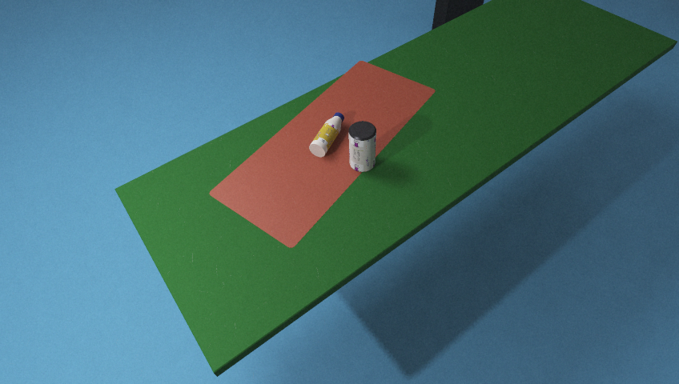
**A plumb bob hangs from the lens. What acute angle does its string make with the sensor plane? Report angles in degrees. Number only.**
52

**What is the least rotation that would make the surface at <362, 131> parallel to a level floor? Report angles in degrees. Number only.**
0

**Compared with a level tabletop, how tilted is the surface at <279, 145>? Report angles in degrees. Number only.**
0

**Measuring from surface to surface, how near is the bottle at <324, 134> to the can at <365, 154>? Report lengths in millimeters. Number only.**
62

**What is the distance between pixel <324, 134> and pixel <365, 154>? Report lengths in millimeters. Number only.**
142

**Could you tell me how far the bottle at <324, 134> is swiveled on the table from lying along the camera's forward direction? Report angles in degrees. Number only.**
27

